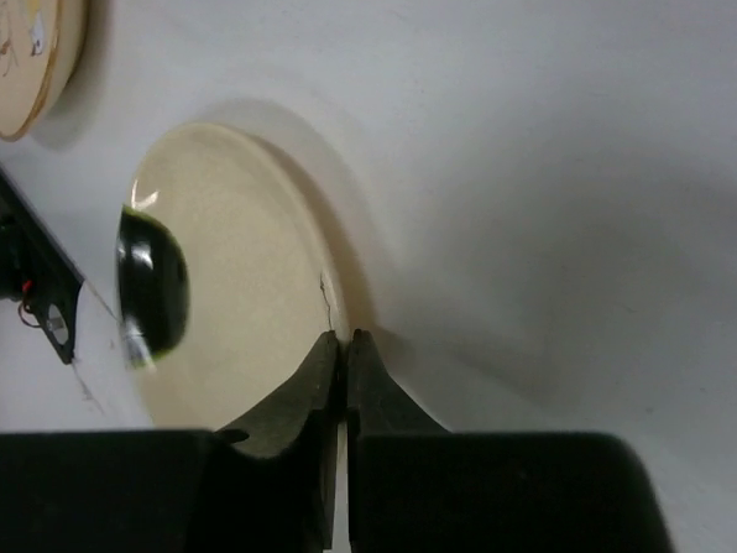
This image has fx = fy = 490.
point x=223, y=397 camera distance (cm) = 20.2
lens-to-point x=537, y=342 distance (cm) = 11.9
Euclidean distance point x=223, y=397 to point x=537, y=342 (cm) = 13.5
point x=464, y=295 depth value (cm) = 12.8
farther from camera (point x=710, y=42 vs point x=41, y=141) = point x=41, y=141
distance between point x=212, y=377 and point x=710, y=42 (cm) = 19.5
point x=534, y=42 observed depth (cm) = 10.5
